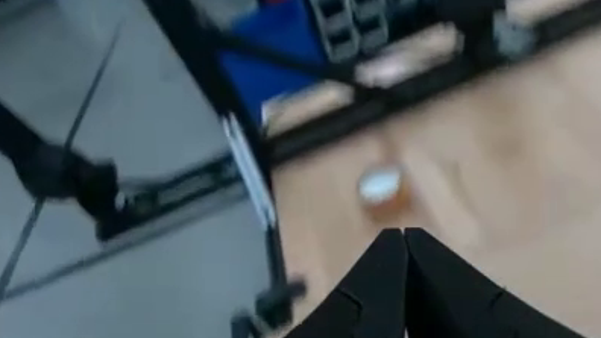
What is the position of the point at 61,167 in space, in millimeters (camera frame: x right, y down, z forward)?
(-311, -2, 679)

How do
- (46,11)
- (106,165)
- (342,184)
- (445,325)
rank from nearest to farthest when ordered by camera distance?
(445,325)
(342,184)
(106,165)
(46,11)

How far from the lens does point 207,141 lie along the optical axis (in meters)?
2.565

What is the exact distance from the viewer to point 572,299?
0.270 meters

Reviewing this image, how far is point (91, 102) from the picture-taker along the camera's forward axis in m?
3.589

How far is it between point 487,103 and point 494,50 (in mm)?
90

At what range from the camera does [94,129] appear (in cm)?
322.1

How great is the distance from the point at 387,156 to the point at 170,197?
339 mm

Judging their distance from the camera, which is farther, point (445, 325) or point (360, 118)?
point (360, 118)

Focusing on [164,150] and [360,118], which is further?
[164,150]

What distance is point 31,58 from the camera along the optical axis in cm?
493.2

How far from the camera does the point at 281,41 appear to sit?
2293 mm

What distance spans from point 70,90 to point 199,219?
2.347 meters

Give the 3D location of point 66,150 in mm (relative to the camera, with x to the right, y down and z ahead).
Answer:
(-312, -25, 695)

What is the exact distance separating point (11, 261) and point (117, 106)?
1222 mm

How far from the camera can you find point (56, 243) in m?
2.449

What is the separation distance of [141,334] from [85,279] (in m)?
0.510

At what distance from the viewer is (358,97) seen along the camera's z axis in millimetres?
752

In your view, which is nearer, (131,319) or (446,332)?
(446,332)

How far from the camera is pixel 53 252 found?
2395 mm

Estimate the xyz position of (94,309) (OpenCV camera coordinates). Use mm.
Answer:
(-785, 544, 1987)

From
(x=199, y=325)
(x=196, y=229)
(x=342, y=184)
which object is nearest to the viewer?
(x=342, y=184)
